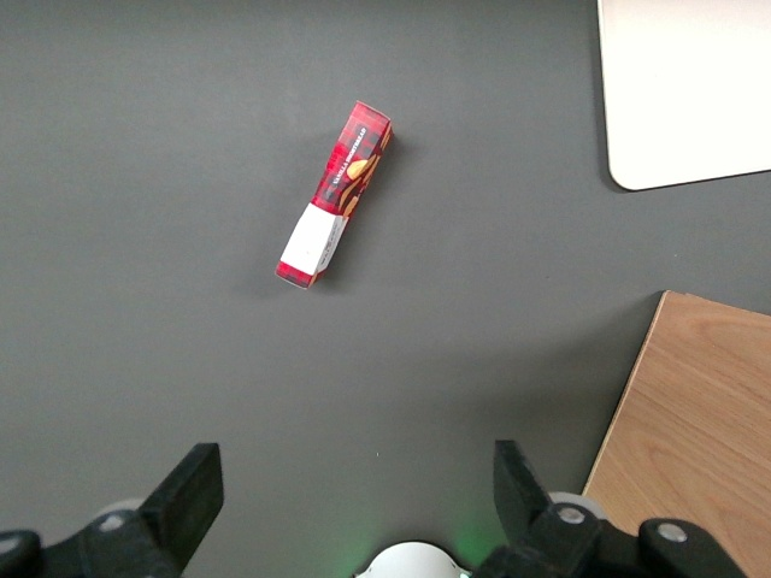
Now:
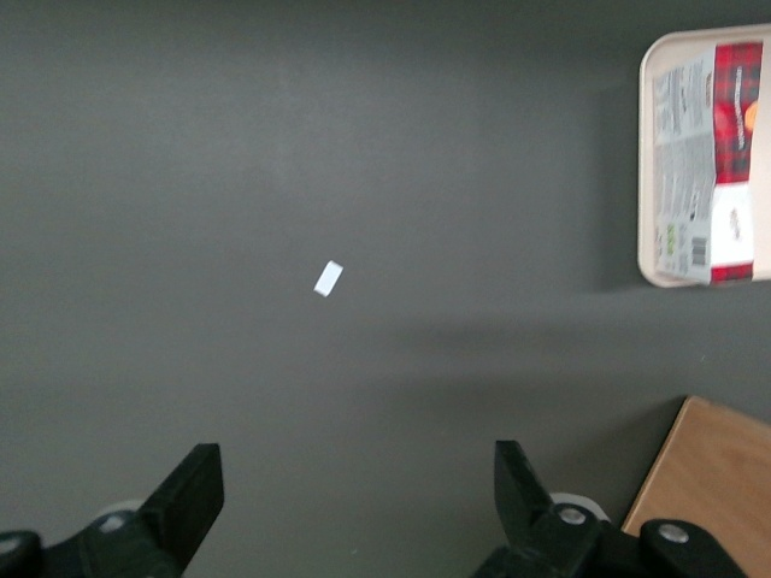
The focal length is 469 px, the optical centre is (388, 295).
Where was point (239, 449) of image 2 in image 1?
[271, 366]
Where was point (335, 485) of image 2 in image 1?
[357, 393]
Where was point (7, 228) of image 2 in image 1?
[61, 183]
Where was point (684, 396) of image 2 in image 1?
[661, 291]
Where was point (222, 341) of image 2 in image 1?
[250, 269]
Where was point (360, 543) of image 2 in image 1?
[383, 444]
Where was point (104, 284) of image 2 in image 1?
[145, 226]
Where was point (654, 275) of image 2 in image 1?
[625, 181]
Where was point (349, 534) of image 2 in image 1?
[373, 436]
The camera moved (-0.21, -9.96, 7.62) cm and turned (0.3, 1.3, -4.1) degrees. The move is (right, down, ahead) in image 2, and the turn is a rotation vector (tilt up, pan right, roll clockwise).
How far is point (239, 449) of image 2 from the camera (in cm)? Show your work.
Match in image 1: (271, 366)
Lens distortion: small
With the camera's turn undone = (271, 366) rotated by (-0.3, -1.3, 4.1) degrees = (255, 360)
Disparity in y = 360 - 449 = -89 px
Pixels from centre = 360 - 295 = 65 px
Depth = (focal length * move down - pixels from centre * move ahead) / disparity = (469 * (-9.96) - 65 * 7.62) / (-89) = (-4671.24 - 495.3) / (-89) = -5166.54 / (-89) = 58.1 cm
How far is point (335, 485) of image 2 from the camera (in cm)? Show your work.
Match in image 1: (357, 393)
Lens distortion: small
With the camera's turn undone = (357, 393) rotated by (-0.3, -1.3, 4.1) degrees = (339, 393)
Disparity in y = 393 - 485 = -92 px
Pixels from centre = 393 - 295 = 98 px
Depth = (focal length * move down - pixels from centre * move ahead) / disparity = (469 * (-9.96) - 98 * 7.62) / (-92) = (-4671.24 - 746.76) / (-92) = -5418 / (-92) = 58.9 cm
